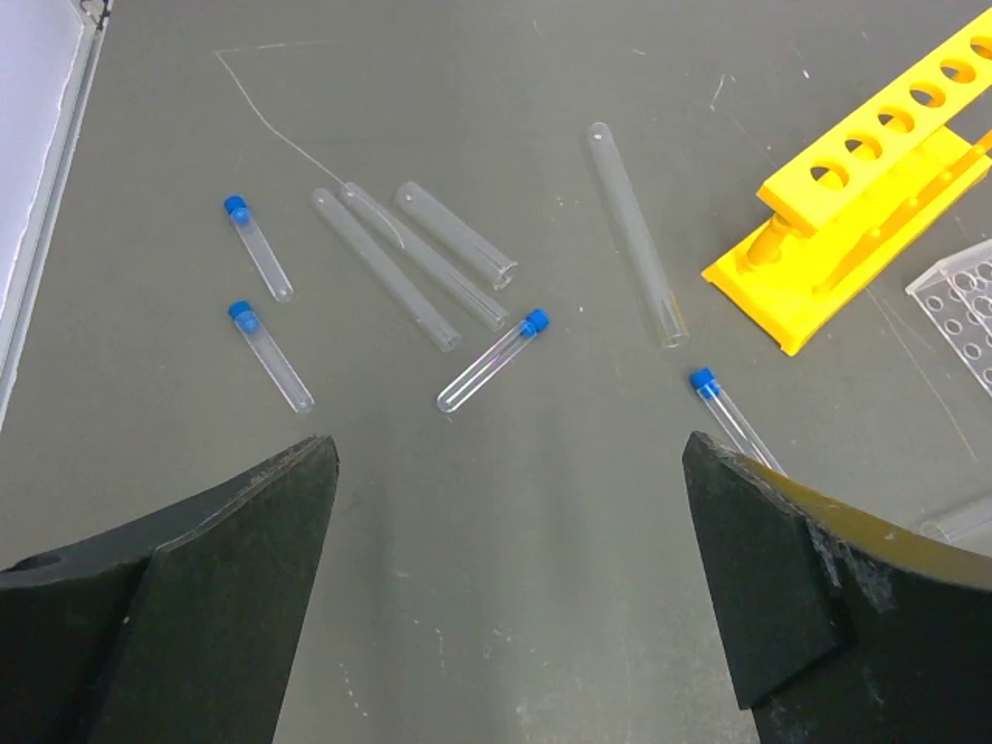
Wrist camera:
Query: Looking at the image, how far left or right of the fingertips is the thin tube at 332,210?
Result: left: 121 millimetres
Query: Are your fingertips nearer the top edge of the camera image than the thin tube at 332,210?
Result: no
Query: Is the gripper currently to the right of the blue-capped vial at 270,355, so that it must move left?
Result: yes
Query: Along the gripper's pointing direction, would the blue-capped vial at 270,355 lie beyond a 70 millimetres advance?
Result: yes
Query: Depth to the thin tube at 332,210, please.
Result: 414 millimetres
